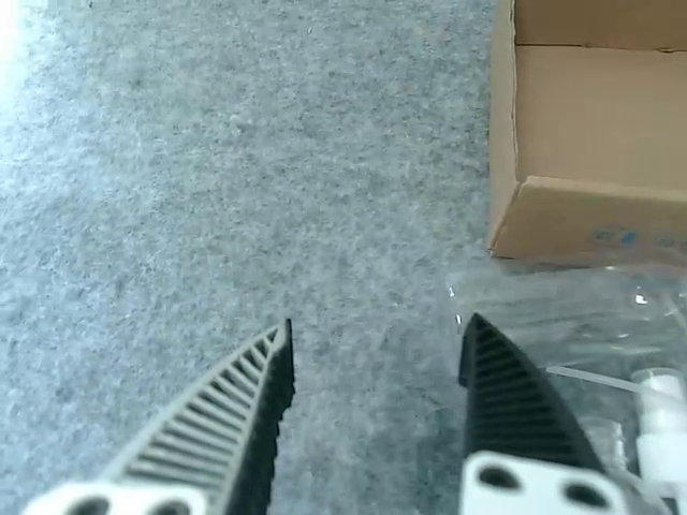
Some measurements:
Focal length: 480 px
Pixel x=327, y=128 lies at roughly 25.2 centimeters from the camera.
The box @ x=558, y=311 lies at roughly 19.4 centimeters from the camera.
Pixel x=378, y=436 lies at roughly 18.1 centimeters from the camera.
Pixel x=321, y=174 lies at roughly 23.9 centimeters from the camera.
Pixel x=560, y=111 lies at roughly 24.3 centimeters from the camera.
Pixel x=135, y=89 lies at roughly 27.5 centimeters from the camera.
